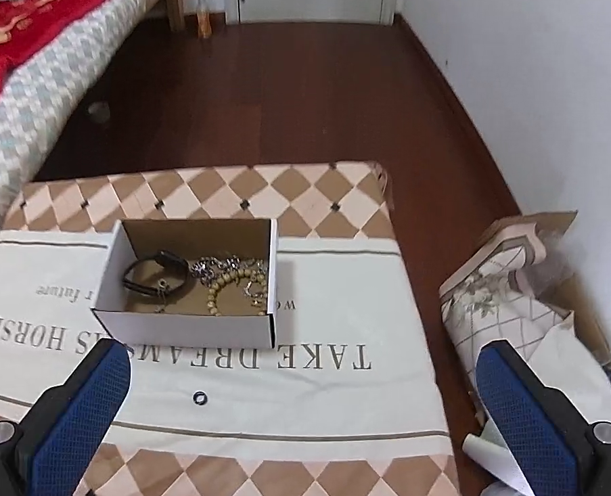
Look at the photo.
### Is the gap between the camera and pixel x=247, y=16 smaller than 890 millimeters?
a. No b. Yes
a

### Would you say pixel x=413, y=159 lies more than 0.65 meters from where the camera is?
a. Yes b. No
a

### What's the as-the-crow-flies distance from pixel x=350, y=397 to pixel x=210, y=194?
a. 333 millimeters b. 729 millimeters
a

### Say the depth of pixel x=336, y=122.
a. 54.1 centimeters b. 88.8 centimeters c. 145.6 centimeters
c

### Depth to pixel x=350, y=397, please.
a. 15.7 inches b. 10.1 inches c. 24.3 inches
a

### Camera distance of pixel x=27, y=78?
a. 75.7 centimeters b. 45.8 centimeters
a

